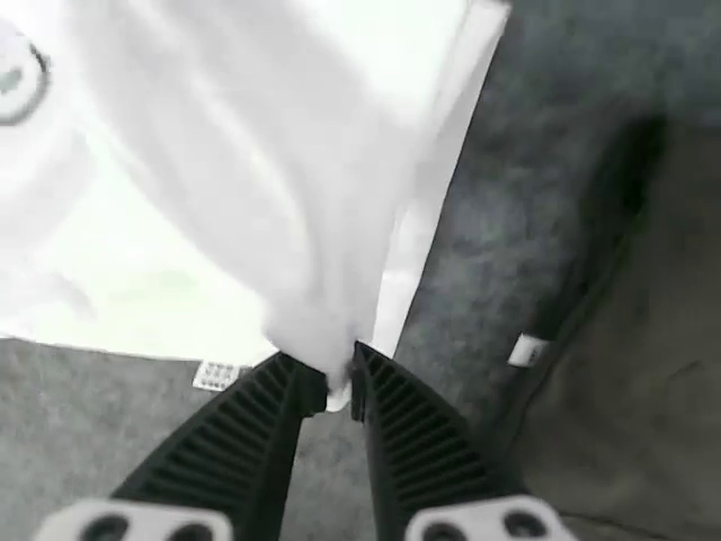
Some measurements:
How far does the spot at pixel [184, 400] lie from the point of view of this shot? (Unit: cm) 21cm, roughly.
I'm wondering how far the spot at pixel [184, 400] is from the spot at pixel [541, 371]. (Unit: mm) Roughly 144mm in a straight line.
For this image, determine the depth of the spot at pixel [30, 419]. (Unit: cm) Roughly 22cm.
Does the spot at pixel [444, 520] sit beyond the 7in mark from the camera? No
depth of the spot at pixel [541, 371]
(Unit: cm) I'd estimate 17cm.
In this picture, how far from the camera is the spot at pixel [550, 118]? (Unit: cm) 16cm.
